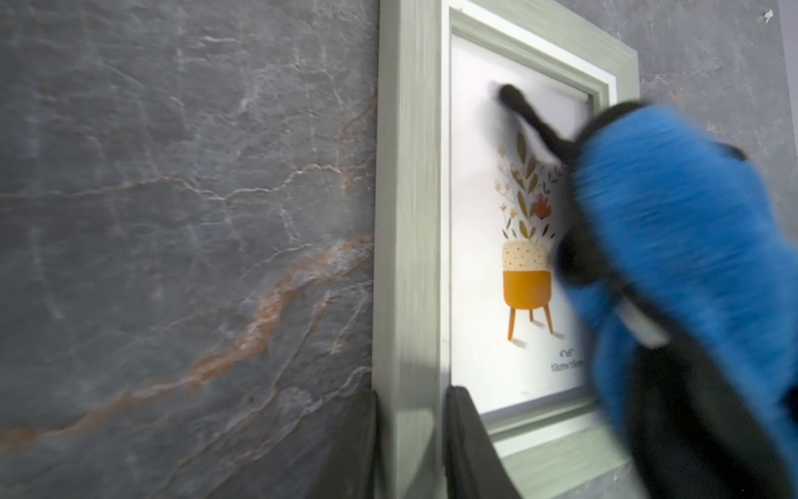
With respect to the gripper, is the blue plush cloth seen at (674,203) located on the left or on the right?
Right

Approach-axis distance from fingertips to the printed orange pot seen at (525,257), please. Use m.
0.053 m

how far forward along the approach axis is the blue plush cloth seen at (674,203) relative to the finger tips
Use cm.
2.6 cm

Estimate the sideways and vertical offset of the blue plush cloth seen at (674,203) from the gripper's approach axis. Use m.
Right by 0.091 m, up by 0.058 m

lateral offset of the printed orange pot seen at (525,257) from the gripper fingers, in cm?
Right by 5.9 cm

